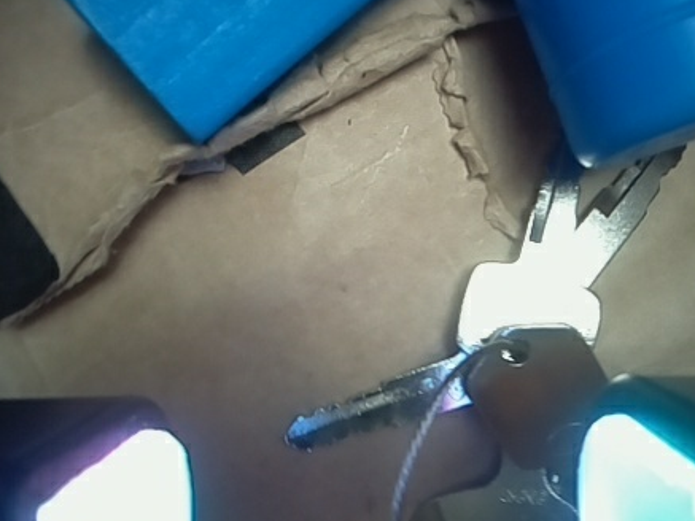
Input: Which is further off, pixel (282, 320) or pixel (145, 50)?
Output: pixel (282, 320)
Input: Which is further off, pixel (167, 245) or pixel (163, 59)?
Output: pixel (167, 245)
Input: Is it more than 0.043 metres from the camera to the silver keys seen at (535, 334)? (Y/N)
Output: Y
Input: From where this photo was taken, how far away is pixel (45, 88) (m)?
Output: 0.088 metres
Input: i need the depth for pixel (419, 509)
(in m)
Output: 0.101 metres
Input: Please report the distance between the lens and pixel (70, 383). (in m)
Output: 0.094 metres
